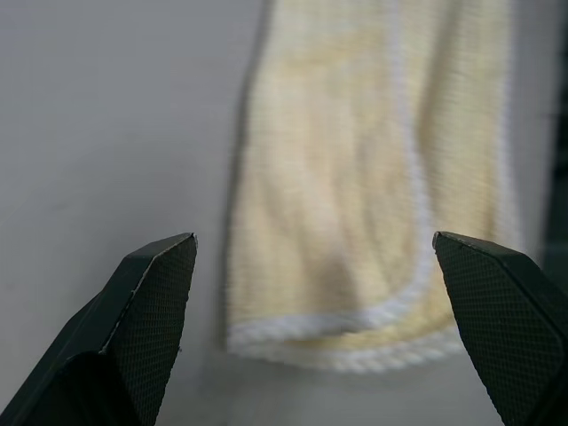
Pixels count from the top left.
Query: Can you tell how far the spot at [457, 42] is from the camera? Tell me briefly.
Result: In camera coordinates, the spot at [457, 42] has a depth of 20.0 cm.
Query: How far does the spot at [330, 313] lie from the point of view of this shot? Tell me briefly.
Result: The camera sees the spot at [330, 313] at a depth of 14.9 cm.
Query: What's the camera's distance to the spot at [290, 134]? Tell me briefly.
Result: The z-distance from the camera to the spot at [290, 134] is 18.5 cm.
Query: Is the spot at [406, 92] at a shallower depth than the spot at [262, 354]? Yes or no?
Result: No
Query: How far from the camera would you say the spot at [477, 50] is? Tell me briefly.
Result: The range from the camera to the spot at [477, 50] is 19.8 cm.
